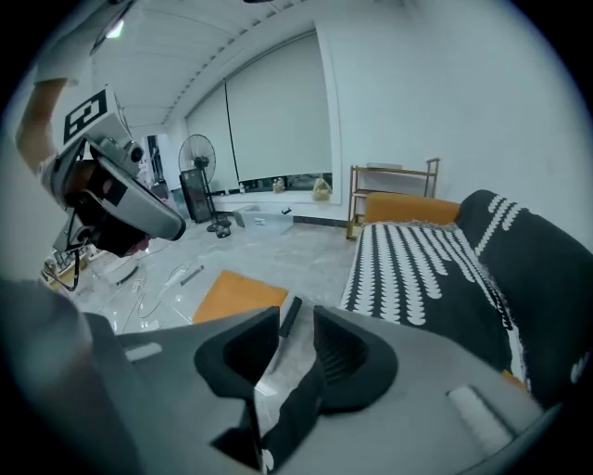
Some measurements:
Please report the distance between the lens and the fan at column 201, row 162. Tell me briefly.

About 1.63 meters from the camera.

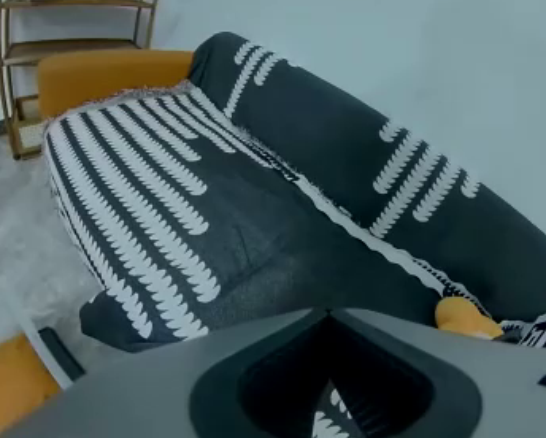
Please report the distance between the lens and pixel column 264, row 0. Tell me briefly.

About 0.67 meters from the camera.

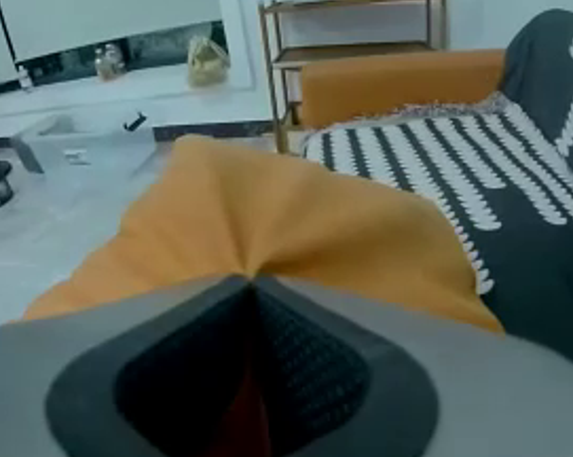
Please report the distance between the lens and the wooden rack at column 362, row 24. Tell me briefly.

About 1.19 meters from the camera.

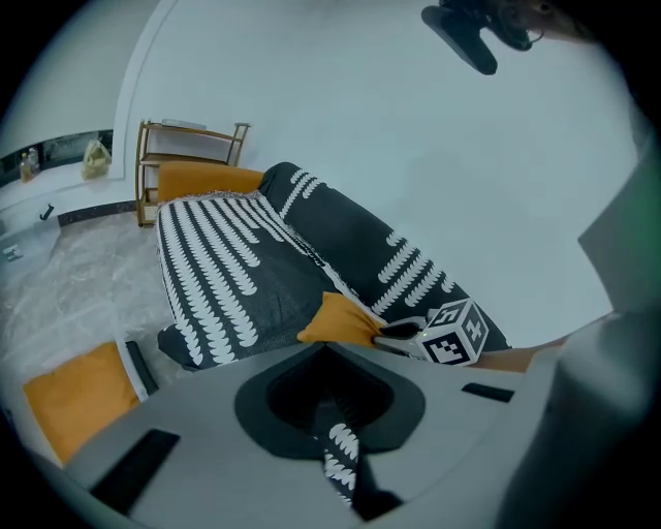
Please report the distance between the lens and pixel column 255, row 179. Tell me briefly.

About 0.77 meters from the camera.

